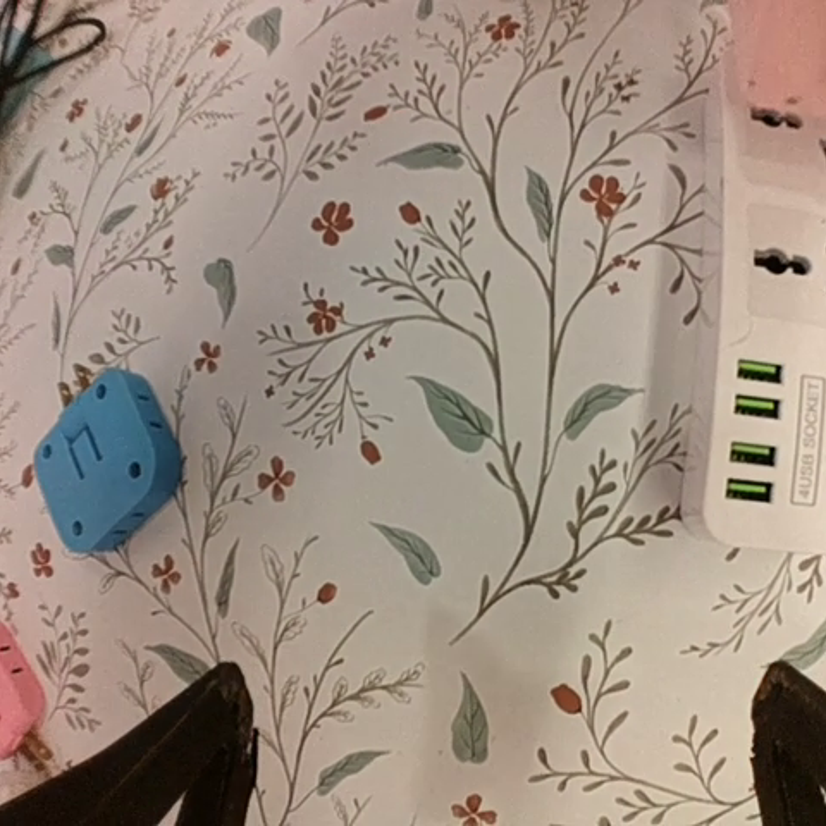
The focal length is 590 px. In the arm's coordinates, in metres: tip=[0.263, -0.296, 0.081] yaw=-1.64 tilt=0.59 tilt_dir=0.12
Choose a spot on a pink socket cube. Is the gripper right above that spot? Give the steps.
Pink socket cube: pixel (790, 42)
Where the gripper would land: (535, 613)
Error right in the image ≈ 0.060 m
Error up in the image ≈ 0.123 m
Image right, in the arm's axes = (cos(yaw), sin(yaw)) = (cos(-1.64), sin(-1.64)) = (-0.069, -0.998)
Image up, in the arm's axes = (-sin(yaw), cos(yaw)) = (0.998, -0.069)
Move = error right × image right + error up × image up = 0.060 × (-0.069, -0.998) + 0.123 × (0.998, -0.069) = (0.119, -0.068) m
New position = tip + move = (0.263, -0.296) + (0.119, -0.068) = (0.382, -0.364) m
Distance to move = √(0.119² + (-0.068)²) = 0.137 m
Lined up (within 0.02 m)? 0.137 ≥ 0.02, so no
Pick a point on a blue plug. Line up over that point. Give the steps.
Blue plug: pixel (110, 455)
Where the gripper would land: (535, 613)
Error right in the image ≈ -0.154 m
Error up in the image ≈ 0.045 m
Image right, in the arm's axes = (cos(yaw), sin(yaw)) = (cos(-1.64), sin(-1.64)) = (-0.069, -0.998)
Image up, in the arm's axes = (-sin(yaw), cos(yaw)) = (0.998, -0.069)
Move = error right × image right + error up × image up = -0.154 × (-0.069, -0.998) + 0.045 × (0.998, -0.069) = (0.056, 0.151) m
New position = tip + move = (0.263, -0.296) + (0.056, 0.151) = (0.319, -0.145) m
Distance to move = √(0.056² + 0.151²) = 0.161 m
Lined up already (within 0.02 m)? 0.161 ≥ 0.02, so no
